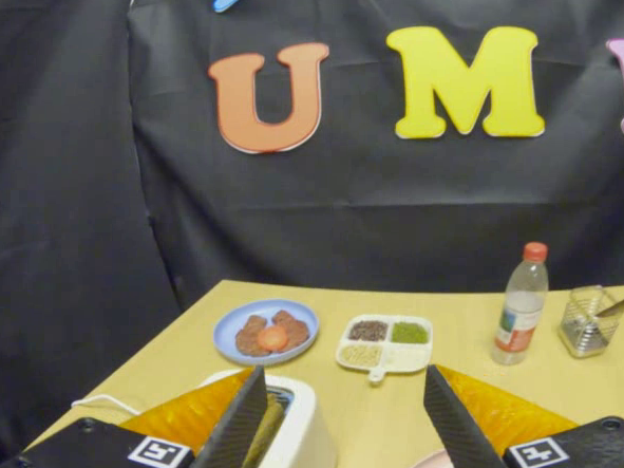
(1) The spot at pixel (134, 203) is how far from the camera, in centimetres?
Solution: Approx. 88.4 centimetres
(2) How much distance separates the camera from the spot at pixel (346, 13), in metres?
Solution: Approx. 0.668 metres
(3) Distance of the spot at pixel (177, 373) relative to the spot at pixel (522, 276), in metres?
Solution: Approx. 0.594 metres
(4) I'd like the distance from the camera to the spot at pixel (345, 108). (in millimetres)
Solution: Approx. 758 millimetres
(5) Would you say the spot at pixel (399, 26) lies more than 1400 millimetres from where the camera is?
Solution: No
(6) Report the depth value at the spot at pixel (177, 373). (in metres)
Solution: Approx. 0.532 metres
